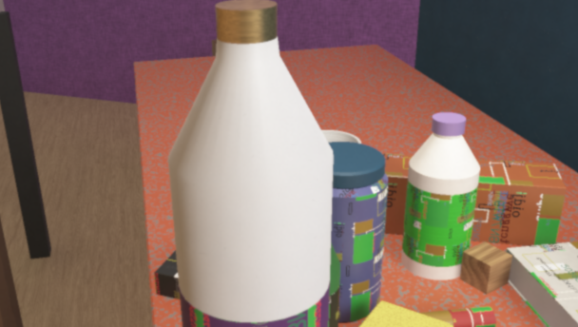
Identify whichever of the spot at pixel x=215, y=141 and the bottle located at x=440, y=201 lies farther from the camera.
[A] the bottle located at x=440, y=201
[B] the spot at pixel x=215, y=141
[A] the bottle located at x=440, y=201
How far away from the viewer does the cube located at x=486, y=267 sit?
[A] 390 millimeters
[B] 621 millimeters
[B] 621 millimeters
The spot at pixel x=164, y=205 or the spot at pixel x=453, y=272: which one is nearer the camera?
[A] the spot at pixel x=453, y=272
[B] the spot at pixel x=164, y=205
[A] the spot at pixel x=453, y=272
